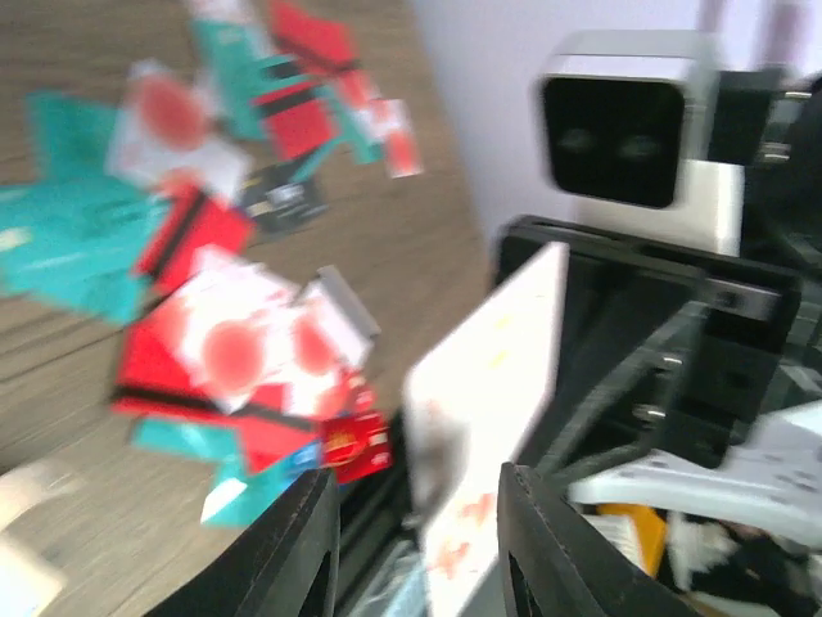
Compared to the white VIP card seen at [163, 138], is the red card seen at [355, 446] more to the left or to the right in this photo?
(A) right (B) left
(A) right
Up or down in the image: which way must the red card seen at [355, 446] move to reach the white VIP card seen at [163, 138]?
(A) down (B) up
(B) up
